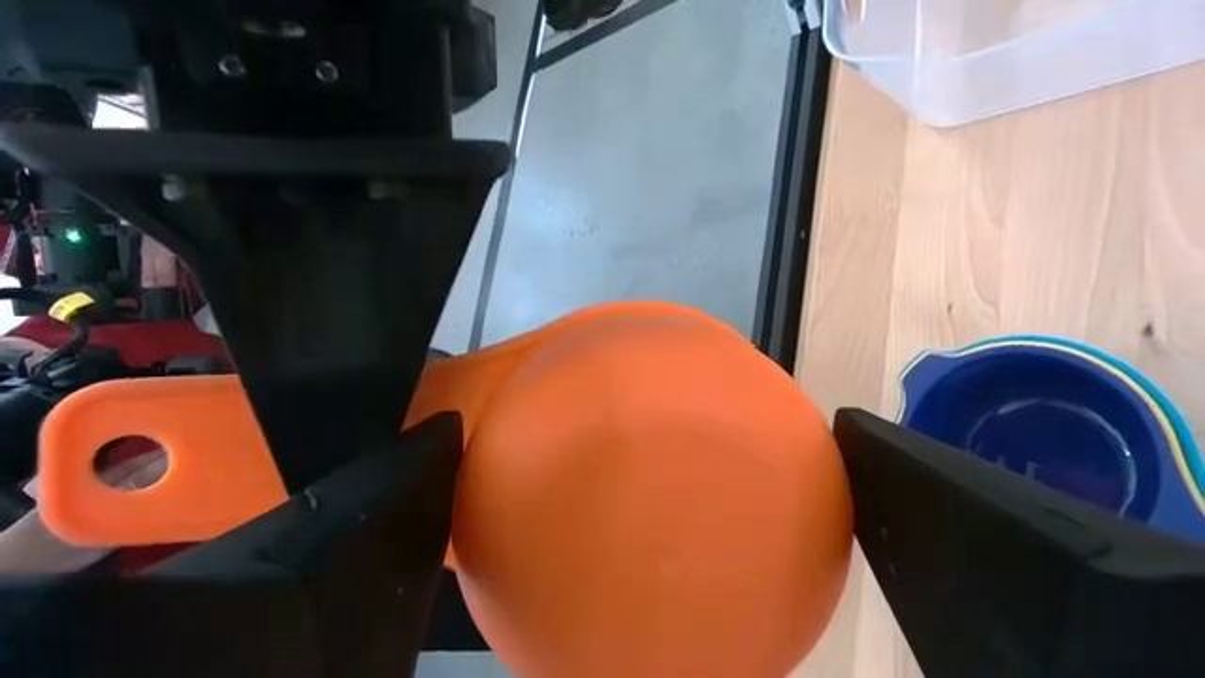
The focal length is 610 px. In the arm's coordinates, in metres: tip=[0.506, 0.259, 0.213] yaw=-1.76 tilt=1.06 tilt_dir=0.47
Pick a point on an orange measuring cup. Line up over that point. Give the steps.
Orange measuring cup: pixel (641, 492)
Spot straight below the gripper: (658, 440)
Offset right in the image ≈ 0.011 m, ignoring height (the point only appears left of the landing spot because of the viewpoint)
Offset up in the image ≈ -0.012 m
Image right, in the arm's axes = (cos(yaw), sin(yaw)) = (cos(-1.76), sin(-1.76)) = (-0.188, -0.982)
Image up, in the arm's axes = (-sin(yaw), cos(yaw)) = (0.982, -0.188)
Move = offset right × image right + offset up × image up = 0.011 × (-0.188, -0.982) + (-0.012) × (0.982, -0.188) = (-0.014, -0.009) m
Goal = tip + move = (0.506, 0.259) + (-0.014, -0.009) = (0.492, 0.250) m
Distance to move = √((-0.014)² + (-0.009)²) = 0.017 m
Lined up already (within 0.02 m)? 0.017 < 0.02, so yes
